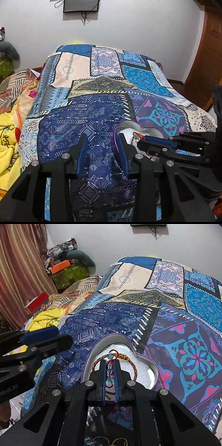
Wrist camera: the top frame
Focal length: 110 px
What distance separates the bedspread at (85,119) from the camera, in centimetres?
About 21 cm.
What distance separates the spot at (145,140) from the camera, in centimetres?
About 15 cm.
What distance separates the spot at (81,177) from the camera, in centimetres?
About 14 cm.
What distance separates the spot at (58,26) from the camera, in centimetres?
About 83 cm.
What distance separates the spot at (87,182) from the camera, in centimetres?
About 13 cm.
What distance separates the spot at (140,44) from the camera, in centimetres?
About 123 cm.
